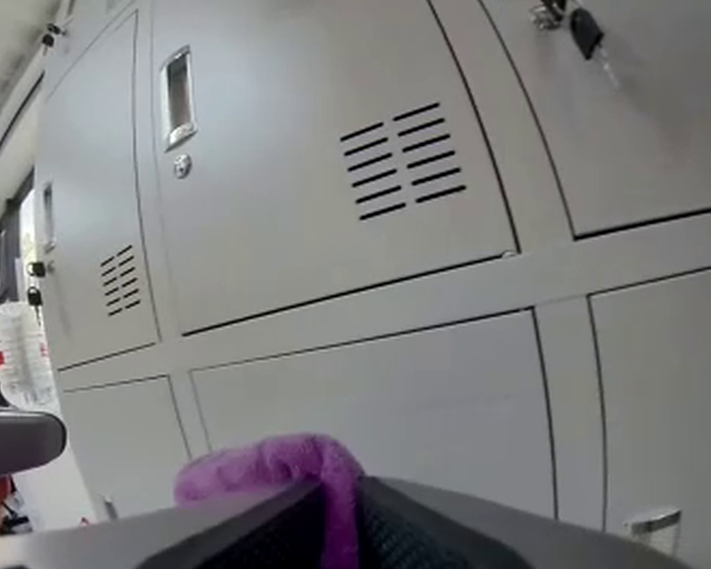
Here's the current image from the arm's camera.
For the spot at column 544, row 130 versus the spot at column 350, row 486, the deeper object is the spot at column 544, row 130.
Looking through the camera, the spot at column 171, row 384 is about 25.7 centimeters away.
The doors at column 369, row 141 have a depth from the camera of 19.7 centimeters.
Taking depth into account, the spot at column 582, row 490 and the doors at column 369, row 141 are 25.2 centimeters apart.
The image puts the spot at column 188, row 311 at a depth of 24.8 centimeters.
